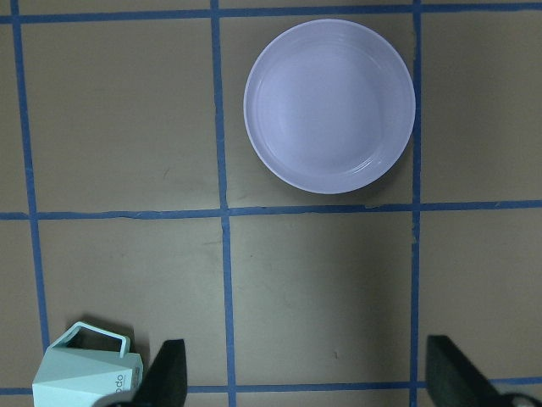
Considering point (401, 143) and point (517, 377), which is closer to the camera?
point (401, 143)

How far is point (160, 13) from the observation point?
0.470 metres

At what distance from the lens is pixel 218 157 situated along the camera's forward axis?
0.491 metres

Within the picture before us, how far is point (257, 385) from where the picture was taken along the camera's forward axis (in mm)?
525

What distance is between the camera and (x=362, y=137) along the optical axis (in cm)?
48.3

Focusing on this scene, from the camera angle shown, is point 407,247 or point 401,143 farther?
point 407,247

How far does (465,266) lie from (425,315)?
0.082 metres

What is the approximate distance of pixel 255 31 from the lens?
47.3 cm

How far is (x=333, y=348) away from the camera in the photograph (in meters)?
0.520

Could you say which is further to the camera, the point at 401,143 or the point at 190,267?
the point at 190,267

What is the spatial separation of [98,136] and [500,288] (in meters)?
0.550

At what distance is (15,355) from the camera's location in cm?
52.0

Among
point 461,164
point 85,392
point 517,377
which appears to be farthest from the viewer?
point 517,377

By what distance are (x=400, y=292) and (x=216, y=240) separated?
0.818 ft

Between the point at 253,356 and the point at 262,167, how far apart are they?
9.83 inches

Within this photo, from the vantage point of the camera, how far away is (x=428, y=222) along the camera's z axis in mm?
502

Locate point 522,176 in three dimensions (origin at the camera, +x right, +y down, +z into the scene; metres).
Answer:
(0.315, -0.036, 0.496)

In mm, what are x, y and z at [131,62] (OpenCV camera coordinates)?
(-172, -173, 477)

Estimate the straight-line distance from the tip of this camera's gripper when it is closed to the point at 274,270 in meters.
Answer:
0.349

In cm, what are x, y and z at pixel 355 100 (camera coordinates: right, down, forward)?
(10.0, -12.7, 47.8)

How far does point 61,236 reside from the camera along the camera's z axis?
1.644 ft

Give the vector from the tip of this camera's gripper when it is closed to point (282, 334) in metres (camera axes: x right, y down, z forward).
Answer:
(0.000, 0.113, 0.358)

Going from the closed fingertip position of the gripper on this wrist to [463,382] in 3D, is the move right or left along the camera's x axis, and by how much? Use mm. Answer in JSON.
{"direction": "right", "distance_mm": 44}

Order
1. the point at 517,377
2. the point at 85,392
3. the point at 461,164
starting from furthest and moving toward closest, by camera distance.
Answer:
the point at 517,377, the point at 461,164, the point at 85,392

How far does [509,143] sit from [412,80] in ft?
0.485

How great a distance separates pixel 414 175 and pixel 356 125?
0.097 m

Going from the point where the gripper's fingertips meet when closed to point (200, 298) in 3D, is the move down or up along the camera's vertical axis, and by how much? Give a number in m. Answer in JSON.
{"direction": "down", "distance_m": 0.065}
